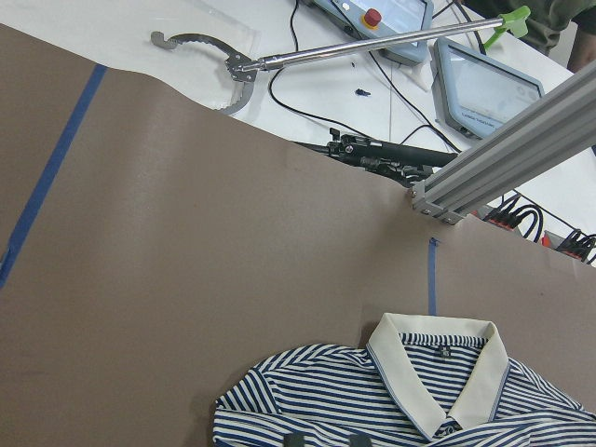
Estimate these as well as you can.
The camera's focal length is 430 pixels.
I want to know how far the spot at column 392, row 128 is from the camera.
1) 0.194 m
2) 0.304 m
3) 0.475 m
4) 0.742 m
4
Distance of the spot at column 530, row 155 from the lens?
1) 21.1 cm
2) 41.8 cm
2
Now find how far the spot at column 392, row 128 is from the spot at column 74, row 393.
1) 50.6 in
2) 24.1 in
2
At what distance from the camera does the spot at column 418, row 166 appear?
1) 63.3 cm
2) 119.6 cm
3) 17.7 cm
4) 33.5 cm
1
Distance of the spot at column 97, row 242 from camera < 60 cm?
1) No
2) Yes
2
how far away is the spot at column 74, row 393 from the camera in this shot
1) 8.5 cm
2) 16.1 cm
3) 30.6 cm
3
